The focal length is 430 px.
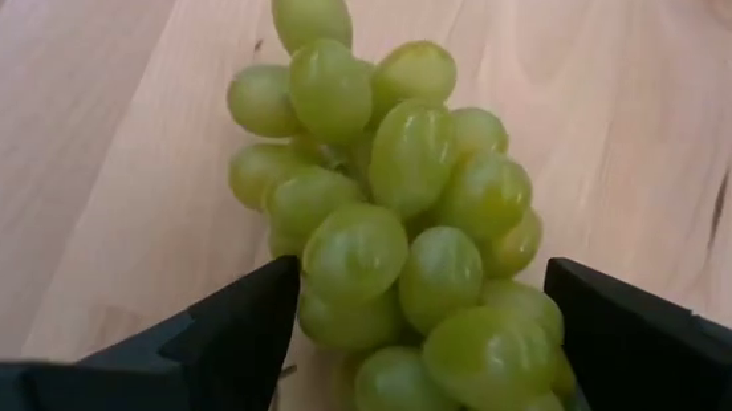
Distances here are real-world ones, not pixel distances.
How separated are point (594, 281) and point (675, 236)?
6.1cm

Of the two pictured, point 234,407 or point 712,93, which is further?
point 712,93

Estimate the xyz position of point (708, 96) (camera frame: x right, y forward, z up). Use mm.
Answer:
(117, 142, 37)

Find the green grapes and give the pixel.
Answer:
(402,226)

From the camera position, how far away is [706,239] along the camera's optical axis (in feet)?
0.432

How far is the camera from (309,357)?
11.0 centimetres

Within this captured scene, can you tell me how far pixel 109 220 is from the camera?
0.112 meters

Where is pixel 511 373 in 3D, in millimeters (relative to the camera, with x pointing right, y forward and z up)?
(22, 63, -25)

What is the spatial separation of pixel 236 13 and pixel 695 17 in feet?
0.511

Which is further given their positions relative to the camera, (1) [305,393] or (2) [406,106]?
(1) [305,393]

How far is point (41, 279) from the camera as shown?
0.107 m

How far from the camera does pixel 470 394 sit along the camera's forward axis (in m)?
0.066

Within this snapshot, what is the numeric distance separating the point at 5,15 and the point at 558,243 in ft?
0.544

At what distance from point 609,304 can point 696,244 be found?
0.248 ft

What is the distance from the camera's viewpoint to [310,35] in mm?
85

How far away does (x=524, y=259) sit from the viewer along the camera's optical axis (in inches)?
3.42

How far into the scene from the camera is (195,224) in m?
0.114

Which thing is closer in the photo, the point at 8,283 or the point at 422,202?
the point at 422,202
